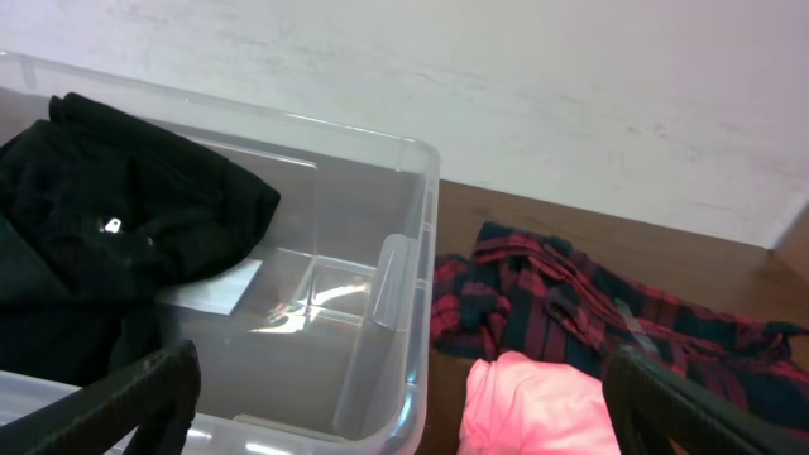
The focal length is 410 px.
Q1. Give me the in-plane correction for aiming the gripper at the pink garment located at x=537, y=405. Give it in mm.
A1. 83 mm to the right; 131 mm down

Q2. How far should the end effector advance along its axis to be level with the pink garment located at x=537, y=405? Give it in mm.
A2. 109 mm

